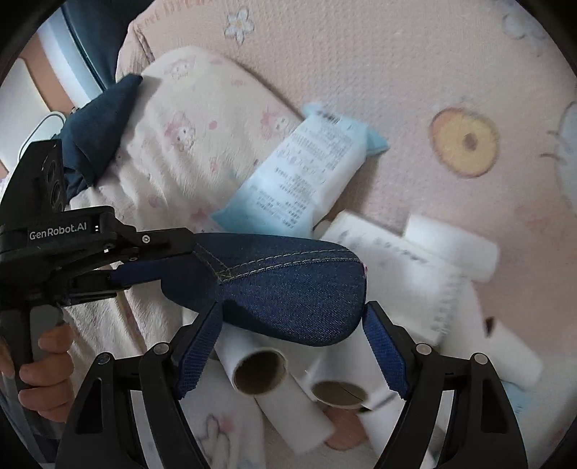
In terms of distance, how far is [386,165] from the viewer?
0.190m

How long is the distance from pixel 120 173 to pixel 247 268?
0.694ft

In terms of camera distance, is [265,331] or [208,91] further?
[208,91]

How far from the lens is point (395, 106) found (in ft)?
0.492

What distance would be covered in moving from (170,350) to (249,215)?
0.148 meters

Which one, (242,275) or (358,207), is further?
(358,207)

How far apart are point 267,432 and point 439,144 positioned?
1.039 feet

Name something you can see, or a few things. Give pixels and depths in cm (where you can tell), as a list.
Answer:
- dark blue denim pouch [285, 285]: 12.1 cm
- white notepad [393, 274]
- cream cartoon-print pillow [187, 141]: 21.3 cm
- light blue tissue pack [299, 180]
- pink waffle blanket [396, 72]: 12.7 cm

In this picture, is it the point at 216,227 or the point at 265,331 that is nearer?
the point at 265,331

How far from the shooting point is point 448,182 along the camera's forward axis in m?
0.172

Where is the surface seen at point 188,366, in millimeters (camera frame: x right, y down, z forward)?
(-37, 46, 68)

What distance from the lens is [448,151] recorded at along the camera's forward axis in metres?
0.155

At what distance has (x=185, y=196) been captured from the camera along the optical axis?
21.9cm

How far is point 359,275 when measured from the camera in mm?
121

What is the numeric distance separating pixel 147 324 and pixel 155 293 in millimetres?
36

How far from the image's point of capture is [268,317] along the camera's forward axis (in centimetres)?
11.5

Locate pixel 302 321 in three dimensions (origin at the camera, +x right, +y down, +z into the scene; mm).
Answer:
(7, 41, 111)

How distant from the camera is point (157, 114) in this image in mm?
201
